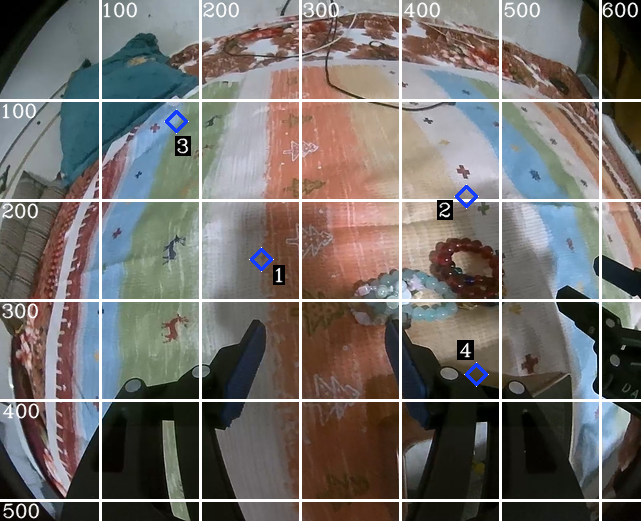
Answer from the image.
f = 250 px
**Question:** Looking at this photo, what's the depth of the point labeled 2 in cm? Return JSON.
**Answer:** {"result_cm": 23.1}

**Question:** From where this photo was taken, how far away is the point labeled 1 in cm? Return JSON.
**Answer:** {"result_cm": 21.2}

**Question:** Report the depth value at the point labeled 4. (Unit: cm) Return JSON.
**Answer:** {"result_cm": 16.4}

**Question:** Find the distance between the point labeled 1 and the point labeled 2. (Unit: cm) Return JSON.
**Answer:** {"result_cm": 22.4}

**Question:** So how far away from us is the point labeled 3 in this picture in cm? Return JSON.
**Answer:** {"result_cm": 33.4}

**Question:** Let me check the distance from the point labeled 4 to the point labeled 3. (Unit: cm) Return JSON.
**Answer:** {"result_cm": 56.1}

